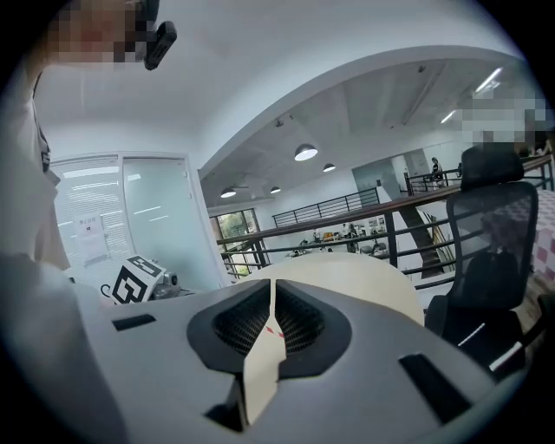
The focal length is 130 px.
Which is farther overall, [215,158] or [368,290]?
[215,158]

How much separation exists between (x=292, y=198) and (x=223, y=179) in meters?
4.076

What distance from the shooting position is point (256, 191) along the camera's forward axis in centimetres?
593.6

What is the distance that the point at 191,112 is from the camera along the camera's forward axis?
176.8 centimetres

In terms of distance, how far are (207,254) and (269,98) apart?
83.90 inches

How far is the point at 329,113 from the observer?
133.31 inches

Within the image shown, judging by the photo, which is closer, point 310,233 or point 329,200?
point 329,200

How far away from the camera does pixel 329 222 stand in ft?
3.486

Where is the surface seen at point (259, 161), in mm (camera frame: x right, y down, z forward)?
(-736, -2452, 5368)

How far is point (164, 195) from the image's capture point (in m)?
1.432

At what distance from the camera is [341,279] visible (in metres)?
0.592

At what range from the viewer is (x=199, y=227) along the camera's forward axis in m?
1.781

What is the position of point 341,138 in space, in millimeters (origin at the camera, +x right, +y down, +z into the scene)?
(2960, -3693, 5132)

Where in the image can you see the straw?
(272, 331)

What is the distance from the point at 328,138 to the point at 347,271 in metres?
6.066

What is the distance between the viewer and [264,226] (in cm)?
797.3

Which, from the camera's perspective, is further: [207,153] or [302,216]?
[302,216]

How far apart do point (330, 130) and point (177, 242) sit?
5.926 meters
